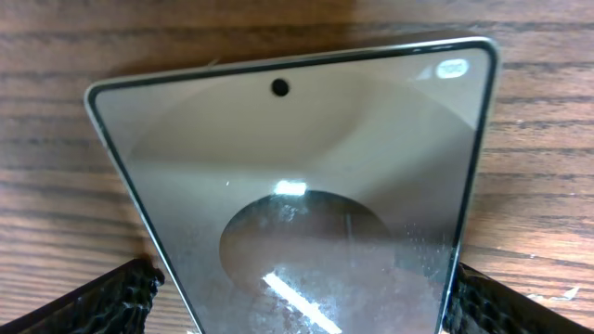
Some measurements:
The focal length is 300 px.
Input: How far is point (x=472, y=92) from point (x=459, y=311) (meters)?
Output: 0.062 m.
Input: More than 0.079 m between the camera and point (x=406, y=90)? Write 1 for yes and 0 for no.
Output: 0
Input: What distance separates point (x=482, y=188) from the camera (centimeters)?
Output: 7.8 cm.
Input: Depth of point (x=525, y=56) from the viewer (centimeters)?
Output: 6.2 cm.
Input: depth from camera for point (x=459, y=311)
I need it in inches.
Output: 3.3 in.
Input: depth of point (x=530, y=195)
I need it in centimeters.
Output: 7.9 cm.
